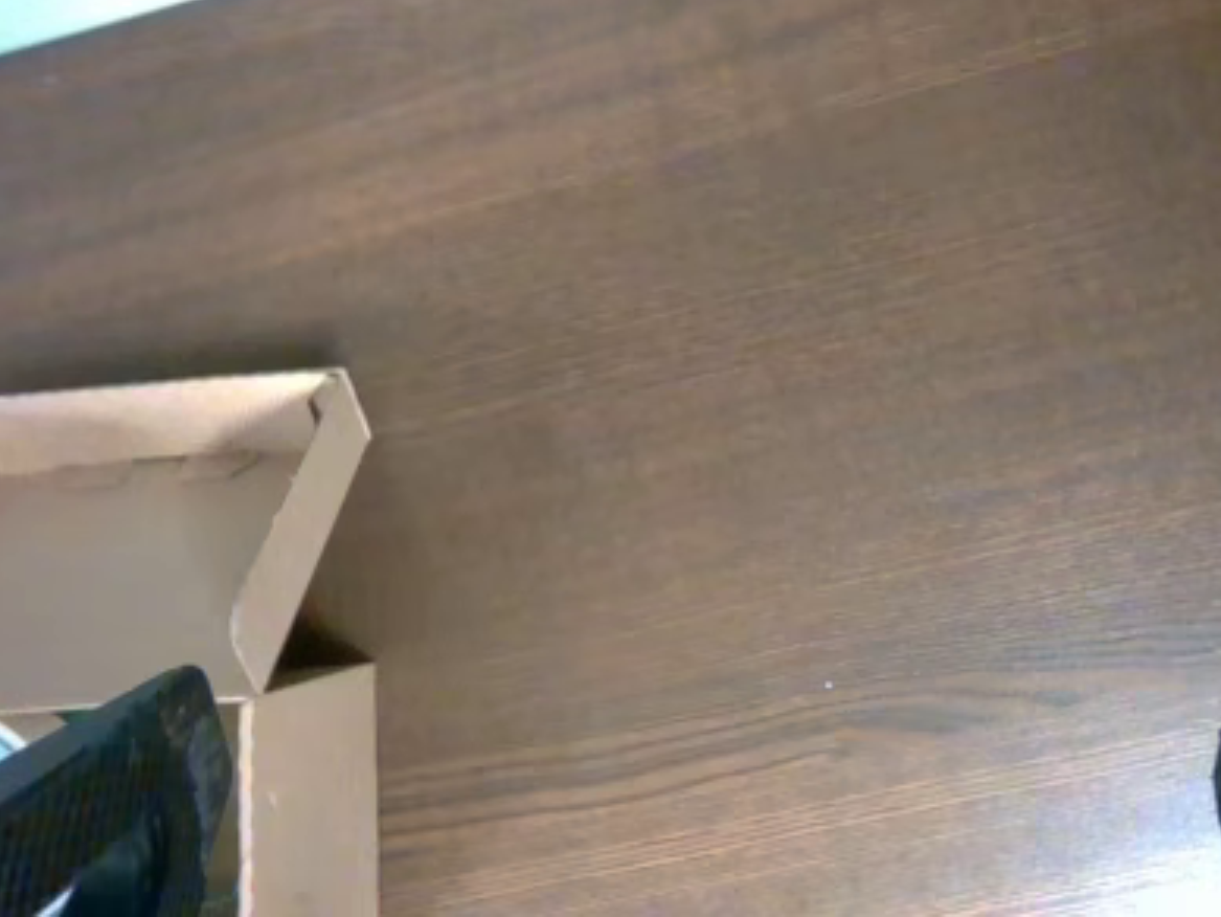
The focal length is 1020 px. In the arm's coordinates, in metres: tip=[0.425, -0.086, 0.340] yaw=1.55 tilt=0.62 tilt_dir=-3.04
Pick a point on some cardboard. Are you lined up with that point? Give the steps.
Cardboard: at (67, 544)
Going straight down, the gripper lands at: (797, 579)
Gap right in the picture ≈ -0.302 m
Gap up in the picture ≈ 0.012 m
Picture right, in the arm's axes = (cos(yaw), sin(yaw)) = (cos(1.55), sin(1.55)) = (0.021, 1.000)
Picture up, in the arm's axes = (-sin(yaw), cos(yaw)) = (-1.000, 0.021)
Move = gap right × picture right + gap up × picture up = -0.302 × (0.021, 1.000) + 0.012 × (-1.000, 0.021) = (-0.018, -0.302) m
Target = tip + move = (0.425, -0.086) + (-0.018, -0.302) = (0.407, -0.388) m
Length of the move = √((-0.018)² + (-0.302)²) = 0.303 m
Lined up (within 0.02 m)? 0.303 ≥ 0.02, so no
